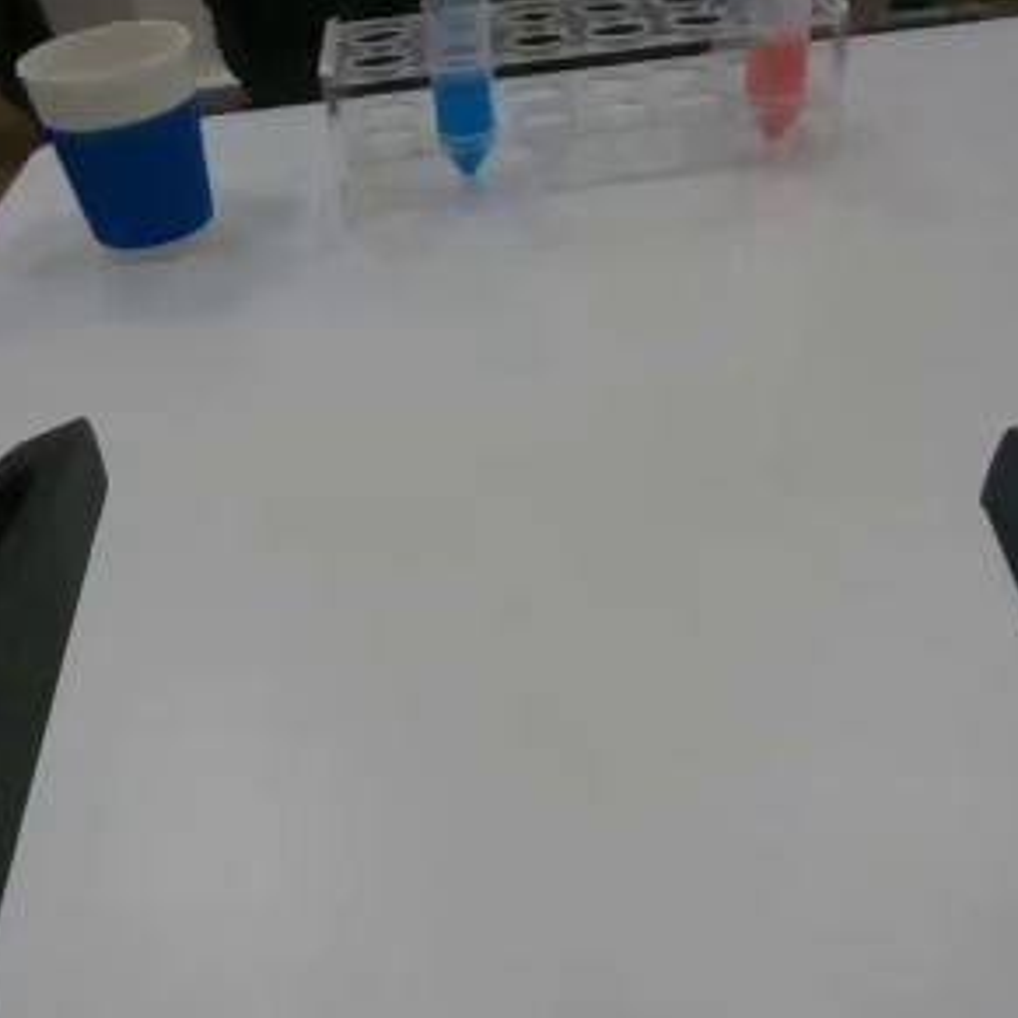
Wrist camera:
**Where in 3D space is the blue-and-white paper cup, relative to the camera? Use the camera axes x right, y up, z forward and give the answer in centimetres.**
-14.8, 18.3, 47.7

